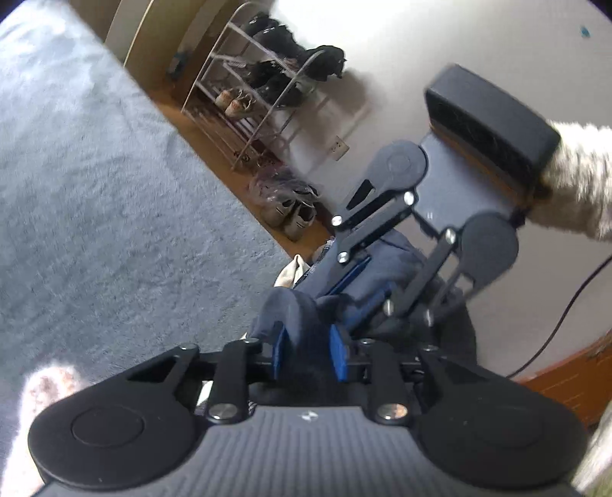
The grey-blue bed cover seen at (95, 190) to the spot at (65, 280), how far?
1. 5.8 centimetres
2. 10.0 centimetres
2
Which one is closer to the lens, the spot at (463, 271) or the grey-blue bed cover seen at (95, 190), in this image?
1. the grey-blue bed cover seen at (95, 190)
2. the spot at (463, 271)
2
What's the range from the camera to the spot at (65, 280)?
1. 9.4 centimetres
2. 16.1 centimetres
2
What is the distance between the camera and the spot at (359, 35)?
1. 83.3 centimetres
2. 49.1 centimetres
1
Check which of the spot at (461, 364) and the spot at (381, 169) is farther from the camera.
1. the spot at (461, 364)
2. the spot at (381, 169)
2
How far do you reckon the spot at (461, 364) is from the spot at (124, 348)?
1. 21.0 centimetres
2. 36.8 centimetres
1
